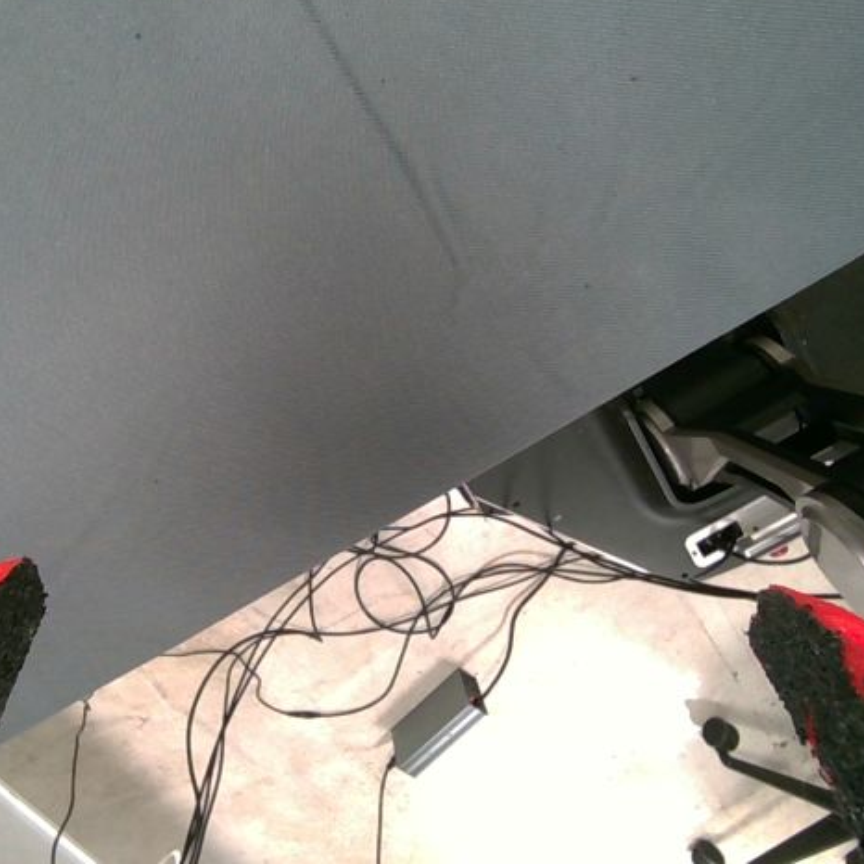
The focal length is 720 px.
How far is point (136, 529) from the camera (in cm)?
25.9
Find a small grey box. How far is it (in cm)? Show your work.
Pixel: (438, 720)
Endpoints: (393, 761), (477, 685)
Size in pixels = sqrt((477 - 393)^2 + (761 - 685)^2) = 113 px
True size: about 23.6 cm
Depth = focal length * true size / size in pixels = 720 * 23.6 / 113 = 150.4 cm
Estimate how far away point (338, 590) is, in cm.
135.2
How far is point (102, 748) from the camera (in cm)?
148.8
